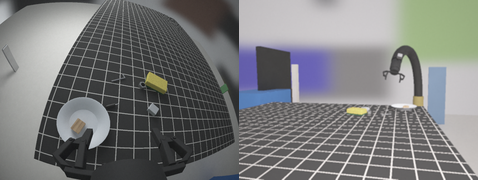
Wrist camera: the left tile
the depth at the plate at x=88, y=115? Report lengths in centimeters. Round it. Maybe 30 centimeters.
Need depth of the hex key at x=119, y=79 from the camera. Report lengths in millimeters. Close to 400 millimeters.
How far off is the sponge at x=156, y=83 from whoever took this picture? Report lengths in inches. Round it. Close to 16 inches.
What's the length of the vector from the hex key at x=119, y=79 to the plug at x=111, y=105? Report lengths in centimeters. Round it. Straight line: 11 centimeters.
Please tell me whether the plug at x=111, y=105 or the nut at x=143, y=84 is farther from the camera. Farther: the nut
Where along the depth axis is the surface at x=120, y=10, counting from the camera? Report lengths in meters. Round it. Estimated at 0.87 meters.
